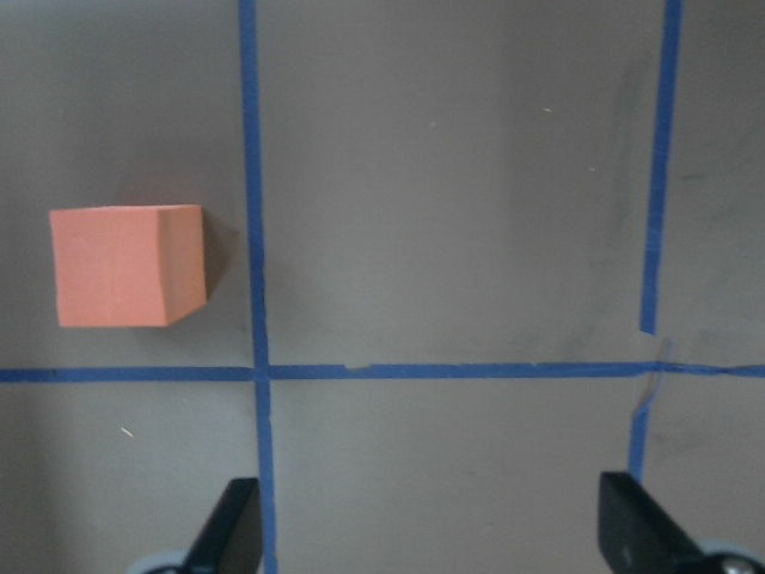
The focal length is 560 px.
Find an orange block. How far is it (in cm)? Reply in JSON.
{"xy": [128, 260], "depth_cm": 29.1}
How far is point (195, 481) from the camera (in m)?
0.378
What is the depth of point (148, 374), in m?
0.366
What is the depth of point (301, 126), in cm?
33.4
